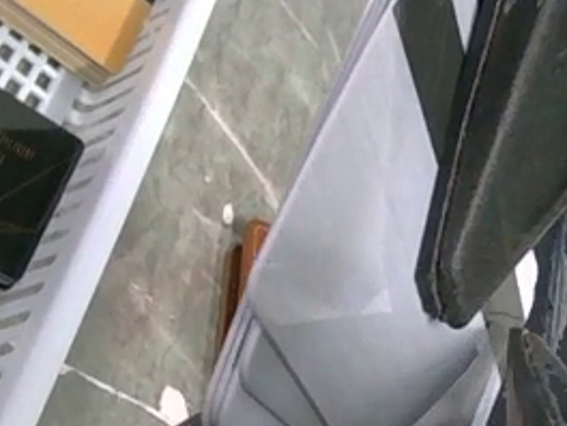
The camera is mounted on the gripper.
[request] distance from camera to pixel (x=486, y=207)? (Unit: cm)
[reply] 11.3 centimetres
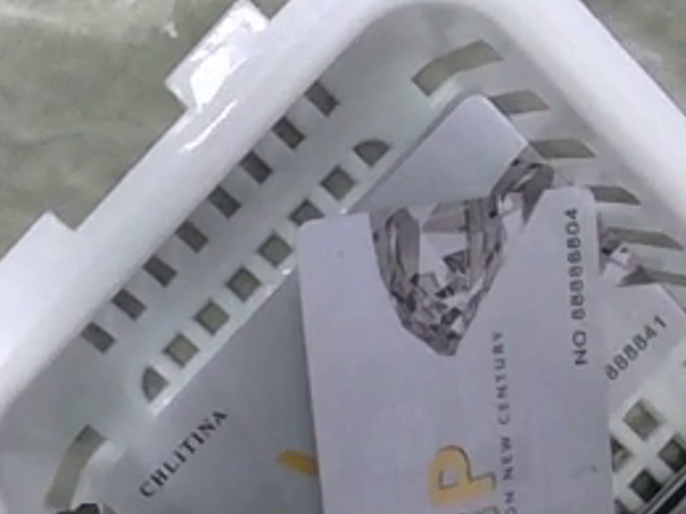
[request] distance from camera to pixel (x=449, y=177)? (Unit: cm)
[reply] 17.9 centimetres
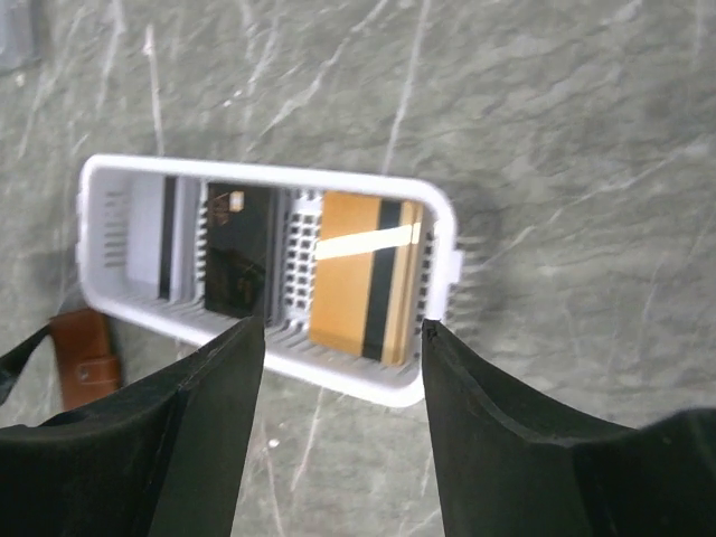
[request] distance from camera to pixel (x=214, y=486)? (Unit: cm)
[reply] 9.8 centimetres
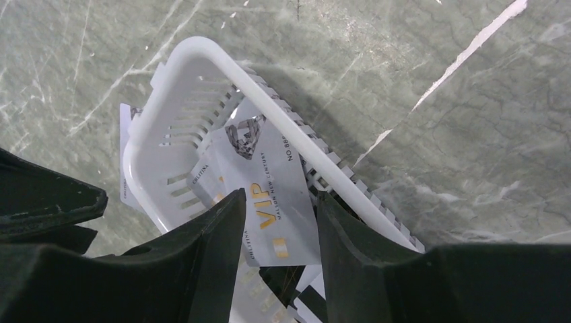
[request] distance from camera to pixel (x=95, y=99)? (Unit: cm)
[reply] 23.9 centimetres
